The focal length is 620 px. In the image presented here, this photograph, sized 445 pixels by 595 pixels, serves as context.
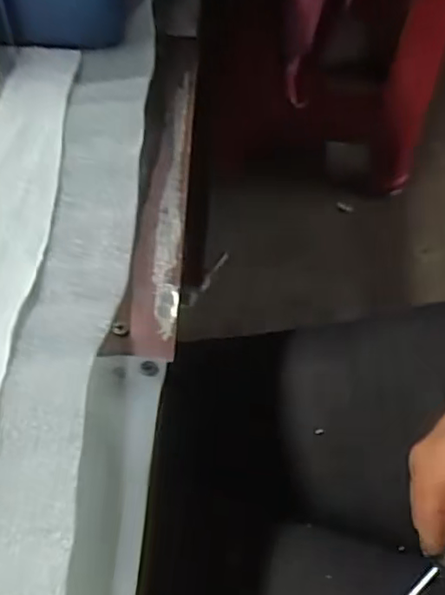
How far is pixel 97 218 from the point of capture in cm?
29.5

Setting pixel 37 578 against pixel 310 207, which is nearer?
pixel 37 578

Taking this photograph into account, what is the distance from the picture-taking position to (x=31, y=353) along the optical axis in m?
0.240

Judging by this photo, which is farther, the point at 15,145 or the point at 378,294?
the point at 378,294

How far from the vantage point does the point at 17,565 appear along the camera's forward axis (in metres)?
0.184

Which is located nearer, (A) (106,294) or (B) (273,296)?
(A) (106,294)

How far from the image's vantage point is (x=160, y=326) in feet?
0.872

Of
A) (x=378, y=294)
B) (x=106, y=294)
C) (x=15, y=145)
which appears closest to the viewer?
(x=106, y=294)

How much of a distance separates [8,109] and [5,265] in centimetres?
9.4

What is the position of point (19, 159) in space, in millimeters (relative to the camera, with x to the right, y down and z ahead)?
(-100, -67, 308)

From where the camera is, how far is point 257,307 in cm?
127.0

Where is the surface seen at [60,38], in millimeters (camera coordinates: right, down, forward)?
(-91, -141, 359)

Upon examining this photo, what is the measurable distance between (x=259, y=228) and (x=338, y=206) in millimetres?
147

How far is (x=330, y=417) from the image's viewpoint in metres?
0.366

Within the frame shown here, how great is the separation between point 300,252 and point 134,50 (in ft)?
2.911

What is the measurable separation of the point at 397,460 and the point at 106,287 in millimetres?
202

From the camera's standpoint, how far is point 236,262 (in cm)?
120.9

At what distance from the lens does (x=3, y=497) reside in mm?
200

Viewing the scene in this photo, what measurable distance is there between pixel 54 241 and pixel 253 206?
892 millimetres

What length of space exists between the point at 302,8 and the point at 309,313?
1.772ft

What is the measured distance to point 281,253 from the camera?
3.986ft

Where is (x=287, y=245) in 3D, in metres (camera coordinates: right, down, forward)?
(0.118, -0.092, 1.207)

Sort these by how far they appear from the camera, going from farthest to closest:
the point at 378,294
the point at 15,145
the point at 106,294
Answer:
the point at 378,294, the point at 15,145, the point at 106,294
